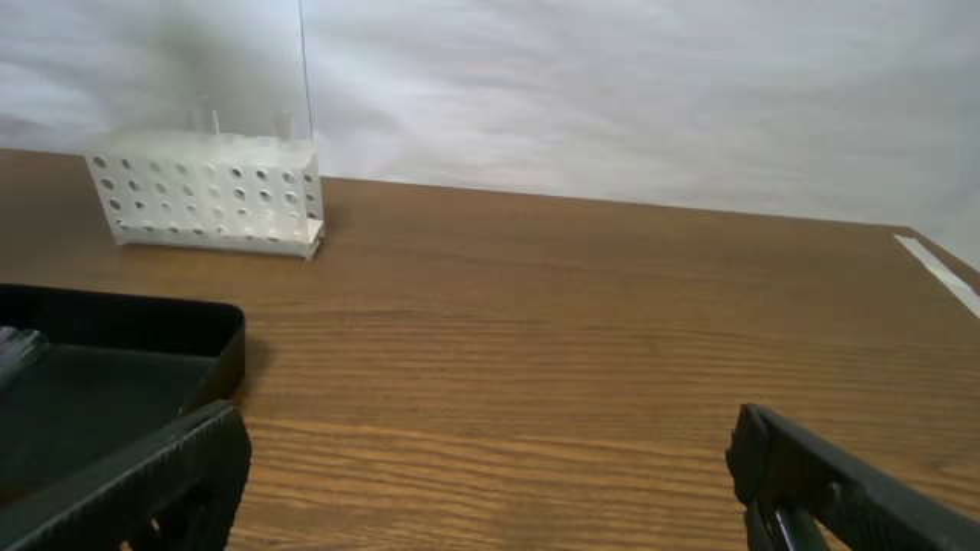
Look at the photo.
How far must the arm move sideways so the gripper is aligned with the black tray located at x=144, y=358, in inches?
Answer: left 9.5 inches
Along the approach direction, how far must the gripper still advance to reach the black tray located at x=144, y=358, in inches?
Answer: 6.4 inches
